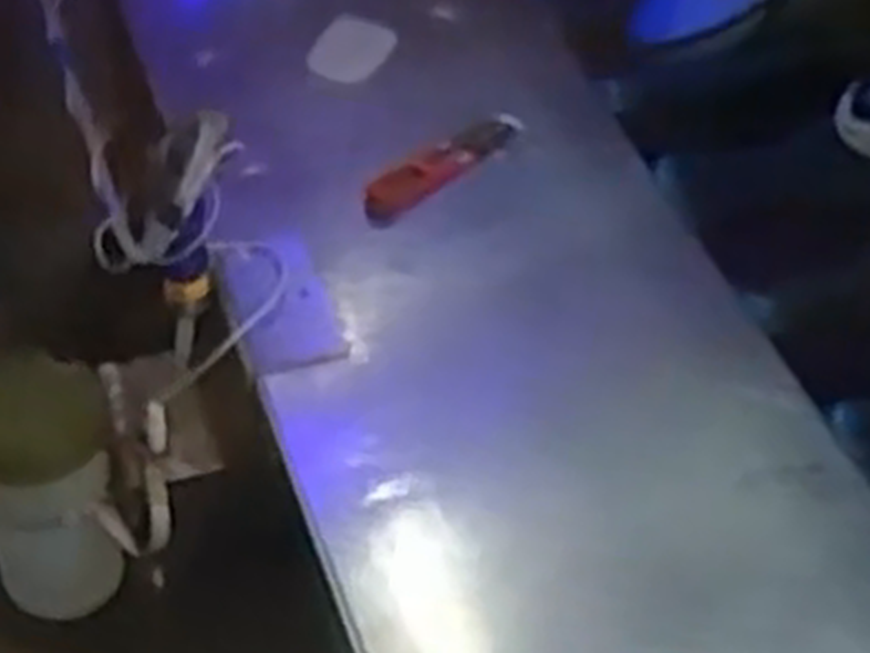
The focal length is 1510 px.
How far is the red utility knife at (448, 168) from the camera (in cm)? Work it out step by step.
Edge pixels: (366, 219), (517, 118)
Physical span across the line of sight ≈ 9.6 cm
Span in the image = √((517 − 366)² + (219 − 118)²) = 182 px
Depth = focal length × physical span / span in the image = 1510 × 9.6 / 182 = 79.6 cm
